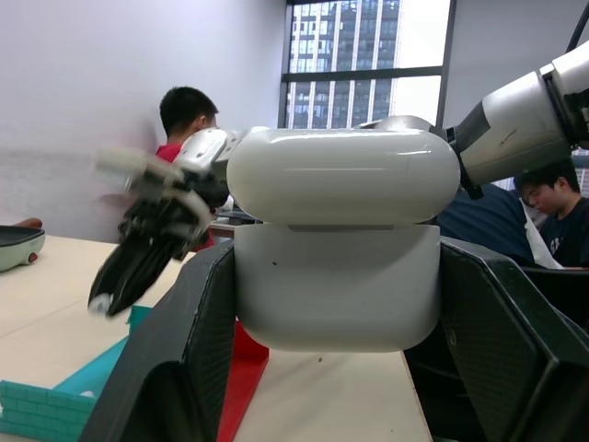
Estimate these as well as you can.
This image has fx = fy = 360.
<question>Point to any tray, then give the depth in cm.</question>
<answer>[55, 405], 22.9 cm</answer>
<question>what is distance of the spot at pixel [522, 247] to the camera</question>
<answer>100.2 cm</answer>
